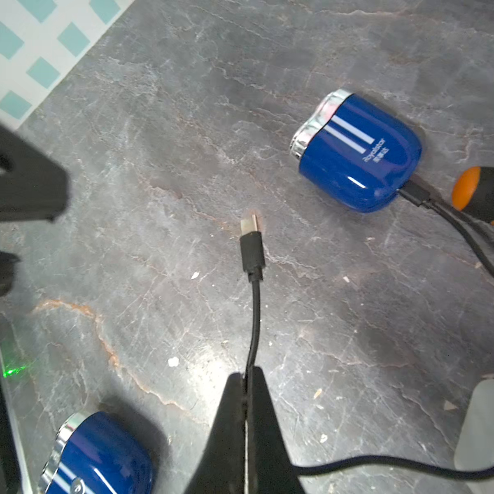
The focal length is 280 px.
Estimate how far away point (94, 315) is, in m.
0.234
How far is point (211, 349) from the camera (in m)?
0.192
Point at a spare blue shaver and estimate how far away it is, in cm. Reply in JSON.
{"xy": [97, 453], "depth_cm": 17.2}
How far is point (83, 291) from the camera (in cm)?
24.4
